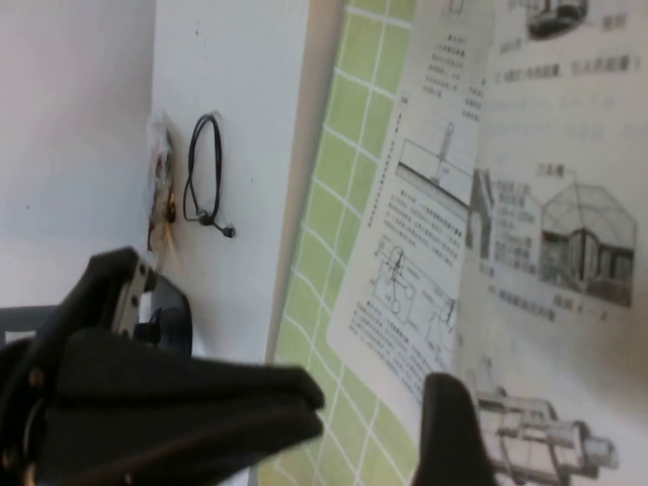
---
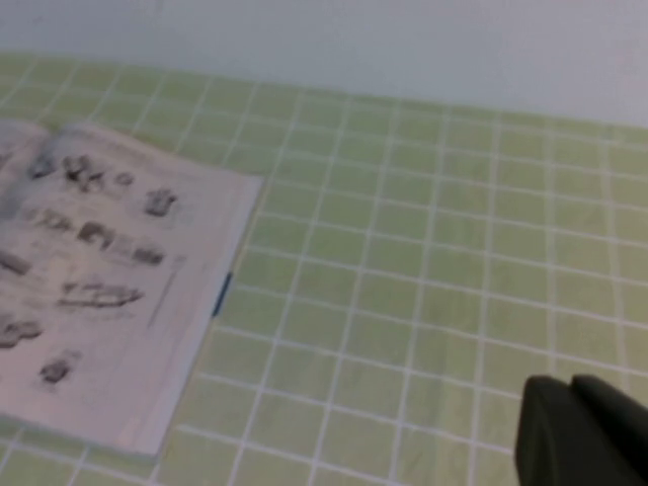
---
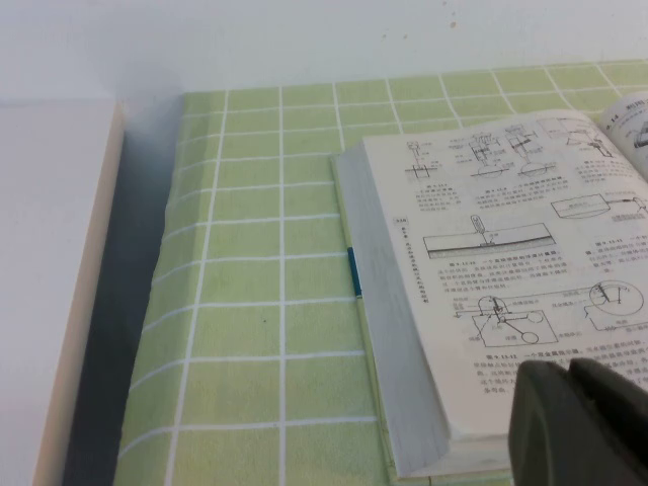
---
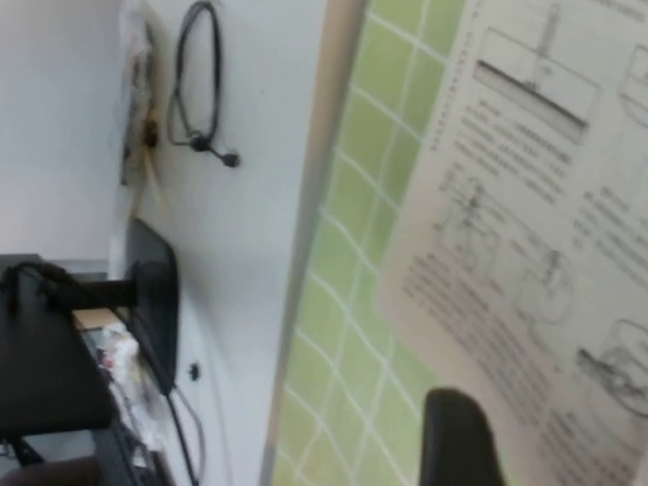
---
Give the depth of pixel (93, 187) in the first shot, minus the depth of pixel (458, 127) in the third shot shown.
69.7 cm
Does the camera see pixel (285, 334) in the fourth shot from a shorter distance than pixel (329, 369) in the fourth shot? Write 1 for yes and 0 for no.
0
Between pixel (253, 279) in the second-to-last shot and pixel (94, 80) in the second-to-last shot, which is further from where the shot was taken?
Pixel (94, 80) in the second-to-last shot
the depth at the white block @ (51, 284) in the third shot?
~39.5 cm
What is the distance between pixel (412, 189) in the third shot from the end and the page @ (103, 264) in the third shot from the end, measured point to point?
~26.2 cm
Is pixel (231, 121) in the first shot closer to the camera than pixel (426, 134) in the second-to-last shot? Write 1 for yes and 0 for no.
0
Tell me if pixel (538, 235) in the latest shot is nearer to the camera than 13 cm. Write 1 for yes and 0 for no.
0
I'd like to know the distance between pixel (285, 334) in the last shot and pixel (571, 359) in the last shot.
~34.1 cm
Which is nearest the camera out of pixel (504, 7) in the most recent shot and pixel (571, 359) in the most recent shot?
Pixel (571, 359) in the most recent shot
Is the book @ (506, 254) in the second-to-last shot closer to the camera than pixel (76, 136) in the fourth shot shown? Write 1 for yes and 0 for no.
1
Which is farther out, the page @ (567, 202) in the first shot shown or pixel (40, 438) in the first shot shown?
The page @ (567, 202) in the first shot shown
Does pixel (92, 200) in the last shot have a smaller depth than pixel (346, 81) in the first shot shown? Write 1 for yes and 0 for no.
0
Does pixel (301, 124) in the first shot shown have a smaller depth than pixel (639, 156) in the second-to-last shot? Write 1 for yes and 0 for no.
0
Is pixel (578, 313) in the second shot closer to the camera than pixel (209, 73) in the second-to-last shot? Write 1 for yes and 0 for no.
1
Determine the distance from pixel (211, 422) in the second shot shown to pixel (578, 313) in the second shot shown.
~27.5 cm
